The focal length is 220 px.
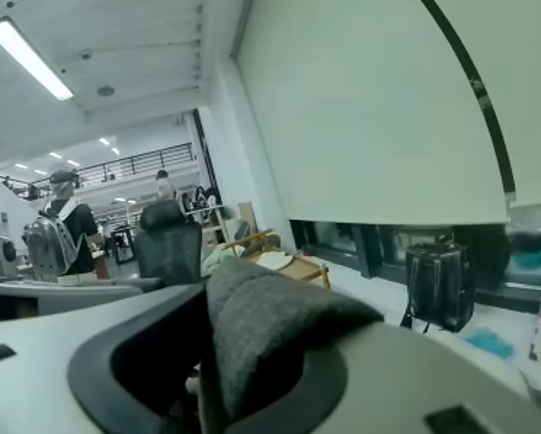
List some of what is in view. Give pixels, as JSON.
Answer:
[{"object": "grey fabric strap", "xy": [268, 340]}]

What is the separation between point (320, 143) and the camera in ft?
4.246

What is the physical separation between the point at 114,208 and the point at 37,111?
2.600 meters

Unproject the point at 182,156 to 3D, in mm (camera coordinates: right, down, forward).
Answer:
(-1905, -1311, 4423)

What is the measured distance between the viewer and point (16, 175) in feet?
9.420

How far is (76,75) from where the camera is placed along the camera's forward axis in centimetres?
146.4

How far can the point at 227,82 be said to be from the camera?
1.945 meters

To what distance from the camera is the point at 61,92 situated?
4.265 ft

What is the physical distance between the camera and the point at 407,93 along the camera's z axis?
2.303ft

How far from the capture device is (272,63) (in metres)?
1.398

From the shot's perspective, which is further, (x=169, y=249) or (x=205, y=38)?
(x=205, y=38)

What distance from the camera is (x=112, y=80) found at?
1.866m

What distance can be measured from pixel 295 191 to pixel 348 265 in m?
0.671

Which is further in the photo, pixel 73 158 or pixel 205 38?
pixel 73 158

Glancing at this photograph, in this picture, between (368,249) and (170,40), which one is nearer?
(368,249)

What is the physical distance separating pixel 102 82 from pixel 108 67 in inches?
11.08

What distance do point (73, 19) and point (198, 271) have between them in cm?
227.6

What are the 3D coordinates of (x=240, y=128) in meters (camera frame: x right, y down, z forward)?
(-0.263, -0.841, 1.992)
